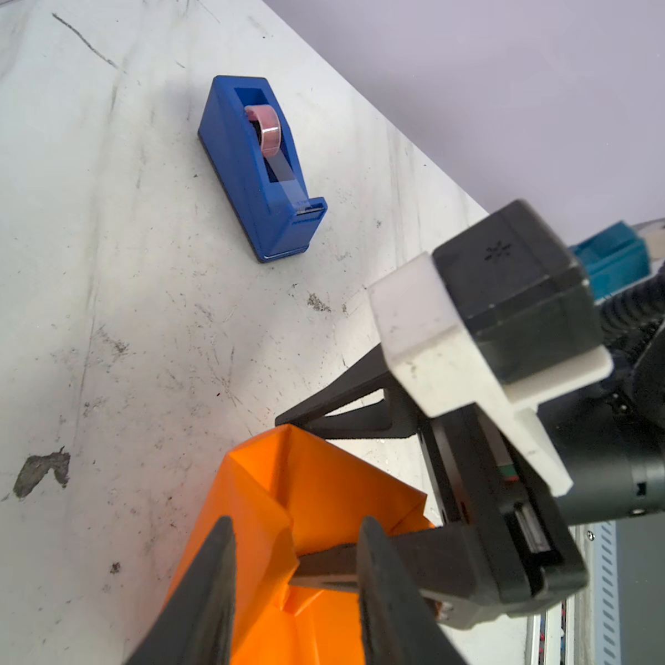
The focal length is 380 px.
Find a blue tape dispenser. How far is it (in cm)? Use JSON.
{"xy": [245, 134], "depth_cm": 32.9}
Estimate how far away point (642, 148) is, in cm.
52.2
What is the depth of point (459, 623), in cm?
14.8
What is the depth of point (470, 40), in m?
0.508
